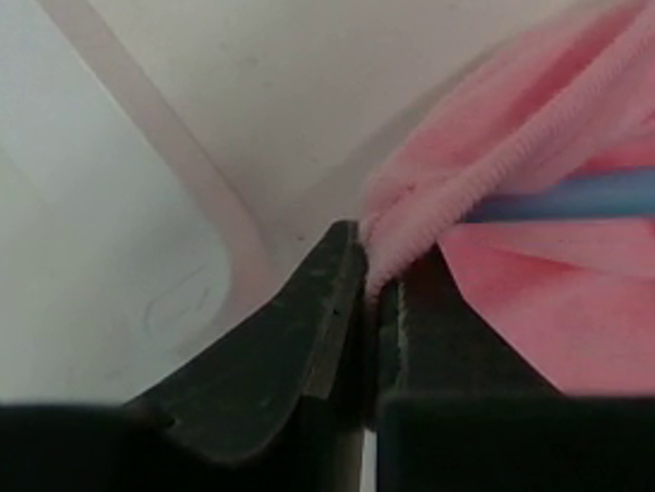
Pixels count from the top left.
Compute the depth of the spot at pixel [637, 382] in camera coordinates.
a. 91.3 cm
b. 18.2 cm
c. 31.2 cm
d. 53.3 cm
Answer: b.
How far away from the viewer does the spot at pixel [339, 361] sit?
a. 22.0 cm
b. 15.1 cm
c. 32.0 cm
d. 10.4 cm
Answer: d.
Let me know the depth of the spot at pixel [116, 490].
a. 7.0 cm
b. 10.9 cm
c. 4.5 cm
Answer: c.
